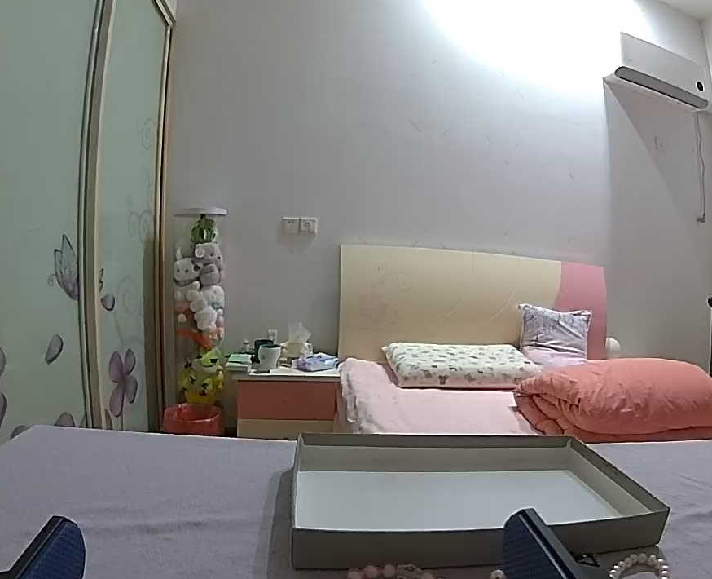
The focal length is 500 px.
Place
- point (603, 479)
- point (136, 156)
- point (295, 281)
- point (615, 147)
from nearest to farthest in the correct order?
point (603, 479)
point (136, 156)
point (295, 281)
point (615, 147)

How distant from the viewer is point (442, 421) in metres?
1.59

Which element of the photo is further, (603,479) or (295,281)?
(295,281)

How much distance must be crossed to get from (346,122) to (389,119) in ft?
0.72

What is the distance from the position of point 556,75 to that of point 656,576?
284.7cm

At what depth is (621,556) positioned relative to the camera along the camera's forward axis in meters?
0.33

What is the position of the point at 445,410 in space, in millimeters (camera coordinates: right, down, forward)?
(316, 412, 1702)

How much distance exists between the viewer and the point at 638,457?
559 millimetres

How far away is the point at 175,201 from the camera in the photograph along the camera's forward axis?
234.1cm

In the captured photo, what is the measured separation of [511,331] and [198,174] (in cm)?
173.0

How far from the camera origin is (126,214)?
1.86 m

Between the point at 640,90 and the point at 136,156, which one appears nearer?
the point at 136,156

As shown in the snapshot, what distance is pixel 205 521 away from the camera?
1.203 feet

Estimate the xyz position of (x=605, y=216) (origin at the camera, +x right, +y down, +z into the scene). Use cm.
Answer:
(142.3, -45.9, 260.8)

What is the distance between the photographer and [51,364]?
1245mm

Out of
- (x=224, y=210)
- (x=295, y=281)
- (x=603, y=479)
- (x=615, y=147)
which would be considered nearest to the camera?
(x=603, y=479)

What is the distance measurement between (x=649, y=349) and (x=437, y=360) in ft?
5.08

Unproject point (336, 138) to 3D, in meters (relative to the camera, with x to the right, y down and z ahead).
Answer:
(-0.084, -0.755, 2.431)

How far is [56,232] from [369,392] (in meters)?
1.24

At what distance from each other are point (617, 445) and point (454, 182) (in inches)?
80.71

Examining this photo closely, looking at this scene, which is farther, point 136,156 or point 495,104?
point 495,104

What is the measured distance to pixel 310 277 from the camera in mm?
2432

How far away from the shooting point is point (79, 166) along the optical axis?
56.11 inches
